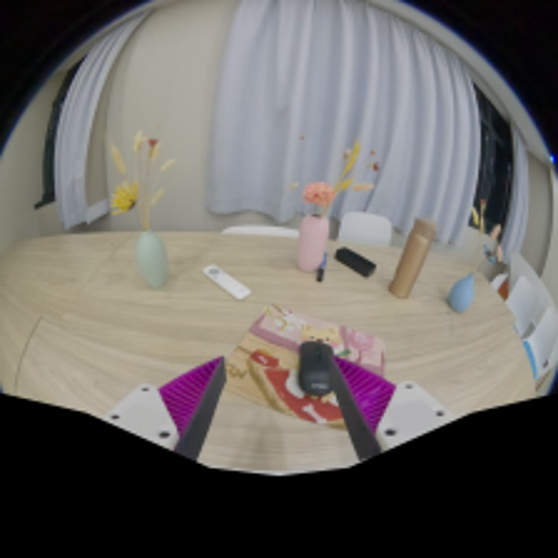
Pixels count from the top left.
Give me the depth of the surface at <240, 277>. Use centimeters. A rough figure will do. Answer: 52 centimeters
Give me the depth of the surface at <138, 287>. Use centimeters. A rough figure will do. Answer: 44 centimeters
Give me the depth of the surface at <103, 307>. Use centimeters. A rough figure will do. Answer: 36 centimeters
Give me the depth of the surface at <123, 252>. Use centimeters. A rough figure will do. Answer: 55 centimeters
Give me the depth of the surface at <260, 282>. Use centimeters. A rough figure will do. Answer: 51 centimeters
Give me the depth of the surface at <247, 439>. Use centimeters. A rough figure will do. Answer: 23 centimeters
